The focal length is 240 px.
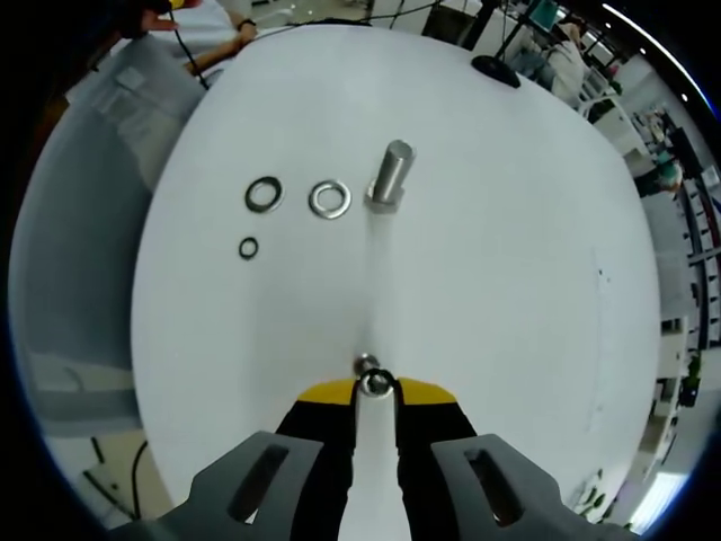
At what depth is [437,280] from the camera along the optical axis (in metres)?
0.190

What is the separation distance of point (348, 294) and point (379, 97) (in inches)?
9.01

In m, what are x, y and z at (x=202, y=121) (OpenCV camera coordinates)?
(-0.202, -0.187, 0.190)

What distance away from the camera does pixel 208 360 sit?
0.152 meters

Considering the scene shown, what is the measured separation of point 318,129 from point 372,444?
292 millimetres

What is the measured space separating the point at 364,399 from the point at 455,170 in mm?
226

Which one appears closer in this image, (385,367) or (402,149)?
(402,149)

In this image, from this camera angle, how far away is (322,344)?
16.9 centimetres

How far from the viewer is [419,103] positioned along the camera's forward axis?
23.1cm

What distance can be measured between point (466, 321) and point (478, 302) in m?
0.020

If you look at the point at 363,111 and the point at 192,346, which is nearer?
the point at 192,346

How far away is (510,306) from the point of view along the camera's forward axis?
7.75 inches

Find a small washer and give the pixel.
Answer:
(379,379)

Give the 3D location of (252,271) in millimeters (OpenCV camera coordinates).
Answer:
(-91, -3, 171)

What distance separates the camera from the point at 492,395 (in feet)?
0.587

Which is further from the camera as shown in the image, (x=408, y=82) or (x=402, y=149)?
(x=408, y=82)

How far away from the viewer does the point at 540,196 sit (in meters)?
0.231

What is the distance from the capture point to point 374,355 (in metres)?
0.173
